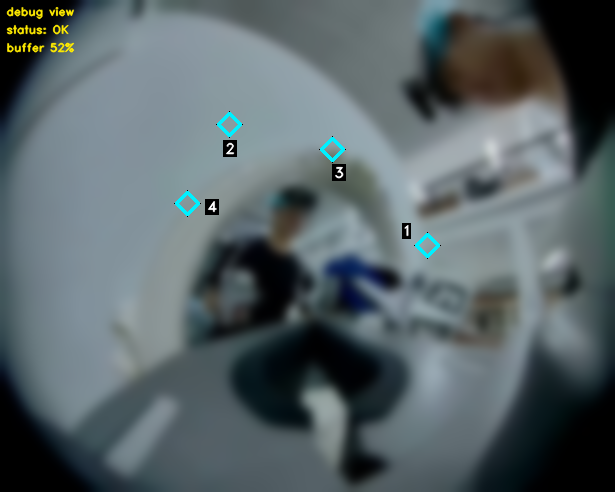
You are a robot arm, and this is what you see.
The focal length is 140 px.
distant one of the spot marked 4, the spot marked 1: the spot marked 1
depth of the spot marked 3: 27.2cm
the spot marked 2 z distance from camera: 18.8cm
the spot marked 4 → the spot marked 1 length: 296.0cm
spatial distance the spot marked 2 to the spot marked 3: 20.7cm
